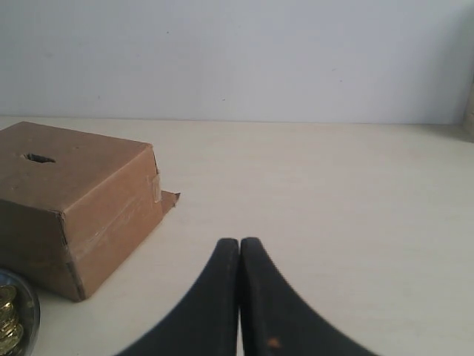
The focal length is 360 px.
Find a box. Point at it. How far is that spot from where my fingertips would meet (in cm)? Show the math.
Where the fingertips would meet: at (240, 266), depth: about 12.0 cm
Box: at (82, 208), depth: about 31.2 cm
Forward = object depth - fingertip depth = 31.2 - 12.0 = 19.2 cm
Right of the fingertips: about -13.2 cm
Down from the fingertips: about 0.5 cm
Total distance = sqrt(forward^2 + right^2 + down^2) = sqrt(19.2^2 + (-13.2)^2 + 0.5^2) = 23.3 cm
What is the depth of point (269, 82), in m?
0.657
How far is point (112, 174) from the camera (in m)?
0.342
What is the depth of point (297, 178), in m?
0.523
